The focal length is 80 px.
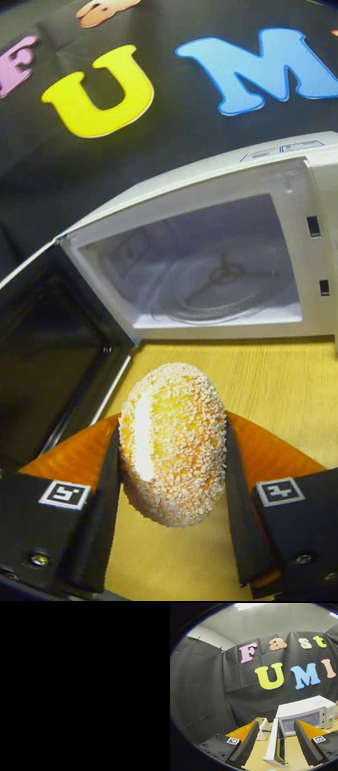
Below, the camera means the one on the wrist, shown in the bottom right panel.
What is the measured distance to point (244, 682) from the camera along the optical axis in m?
0.95

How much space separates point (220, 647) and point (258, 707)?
143.3 cm

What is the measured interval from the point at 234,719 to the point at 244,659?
3.151 ft

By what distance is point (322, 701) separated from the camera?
369 millimetres

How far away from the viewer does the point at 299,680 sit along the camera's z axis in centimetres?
75.6

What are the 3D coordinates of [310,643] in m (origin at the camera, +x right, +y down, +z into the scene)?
(0.783, -0.784, 0.698)

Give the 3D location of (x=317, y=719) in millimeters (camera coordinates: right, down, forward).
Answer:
(458, 288, 358)

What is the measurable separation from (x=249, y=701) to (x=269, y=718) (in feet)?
1.12

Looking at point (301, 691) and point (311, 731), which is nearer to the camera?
point (311, 731)

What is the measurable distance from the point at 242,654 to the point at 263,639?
0.44 meters

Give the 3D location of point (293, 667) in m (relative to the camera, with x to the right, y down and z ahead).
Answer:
(0.468, -0.284, 0.792)

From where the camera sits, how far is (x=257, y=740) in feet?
1.76

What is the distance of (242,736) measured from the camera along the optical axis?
3.43 inches

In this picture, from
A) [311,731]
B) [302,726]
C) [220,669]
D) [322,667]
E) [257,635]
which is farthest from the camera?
[257,635]

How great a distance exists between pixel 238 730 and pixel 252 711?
2.711ft

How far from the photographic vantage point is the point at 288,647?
32.56 inches

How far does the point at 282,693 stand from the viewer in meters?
0.82

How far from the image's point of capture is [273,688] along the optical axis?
2.770 feet

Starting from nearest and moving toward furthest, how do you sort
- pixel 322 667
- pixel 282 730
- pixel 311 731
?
pixel 311 731 → pixel 282 730 → pixel 322 667

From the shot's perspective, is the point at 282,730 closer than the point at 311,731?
No

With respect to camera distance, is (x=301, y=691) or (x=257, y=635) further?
(x=257, y=635)

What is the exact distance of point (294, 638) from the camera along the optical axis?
796 mm

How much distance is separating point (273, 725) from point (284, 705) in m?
0.33
